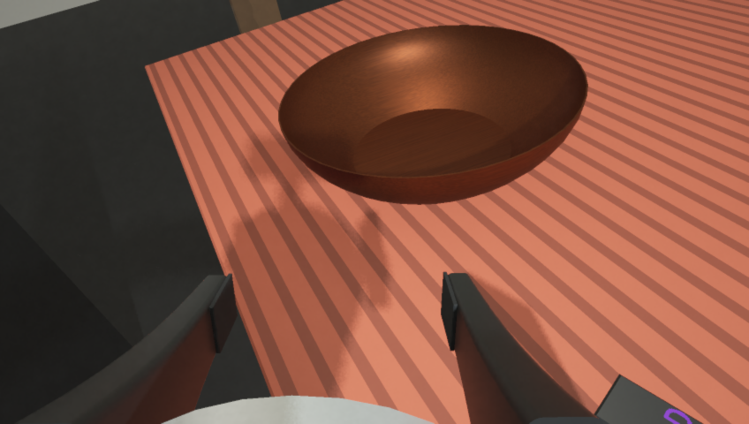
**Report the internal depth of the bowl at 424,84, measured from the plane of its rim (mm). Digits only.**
67

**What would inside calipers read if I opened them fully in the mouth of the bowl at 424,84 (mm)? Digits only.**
252

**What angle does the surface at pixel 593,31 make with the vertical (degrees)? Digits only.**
90

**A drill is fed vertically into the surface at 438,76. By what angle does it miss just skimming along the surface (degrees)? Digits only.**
45

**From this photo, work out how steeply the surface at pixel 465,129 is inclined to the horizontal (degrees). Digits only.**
0

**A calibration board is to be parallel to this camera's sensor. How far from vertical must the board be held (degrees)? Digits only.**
42

